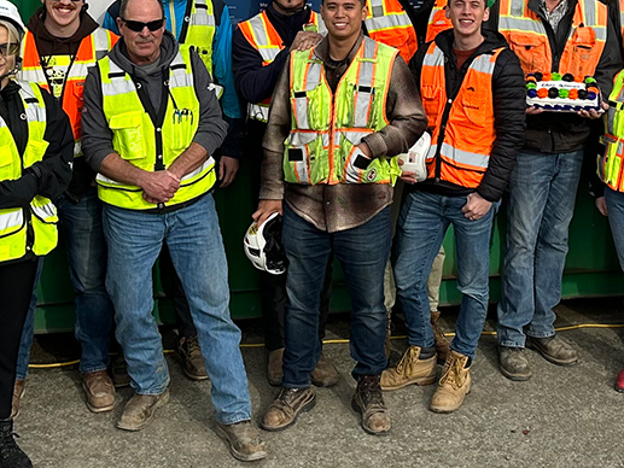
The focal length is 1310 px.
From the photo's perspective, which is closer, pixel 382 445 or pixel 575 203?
pixel 382 445

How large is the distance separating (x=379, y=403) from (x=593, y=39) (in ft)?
6.57

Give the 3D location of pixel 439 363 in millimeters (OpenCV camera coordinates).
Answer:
(621, 621, 6375)

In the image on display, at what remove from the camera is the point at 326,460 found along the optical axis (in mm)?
5526

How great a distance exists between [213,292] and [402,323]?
1.68 m

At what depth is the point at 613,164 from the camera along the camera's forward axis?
5.89m

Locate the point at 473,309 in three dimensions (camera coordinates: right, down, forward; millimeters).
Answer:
(753, 347, 6101)

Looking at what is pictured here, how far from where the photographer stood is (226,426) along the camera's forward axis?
558 centimetres

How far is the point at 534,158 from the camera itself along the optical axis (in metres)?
6.14

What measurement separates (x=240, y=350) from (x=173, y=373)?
376 millimetres

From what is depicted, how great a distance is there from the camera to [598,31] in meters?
6.19

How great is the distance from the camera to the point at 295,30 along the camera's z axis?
19.8ft

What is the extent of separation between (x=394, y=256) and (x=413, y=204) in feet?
1.14

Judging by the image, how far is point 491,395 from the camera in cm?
618

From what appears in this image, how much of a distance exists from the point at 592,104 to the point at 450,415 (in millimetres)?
1575

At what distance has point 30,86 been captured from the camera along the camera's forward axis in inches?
199

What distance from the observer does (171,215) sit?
17.8 ft

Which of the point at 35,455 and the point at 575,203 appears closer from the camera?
the point at 35,455

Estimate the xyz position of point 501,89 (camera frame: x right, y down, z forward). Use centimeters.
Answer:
(82, -63, 563)

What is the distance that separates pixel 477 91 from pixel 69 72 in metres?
1.72
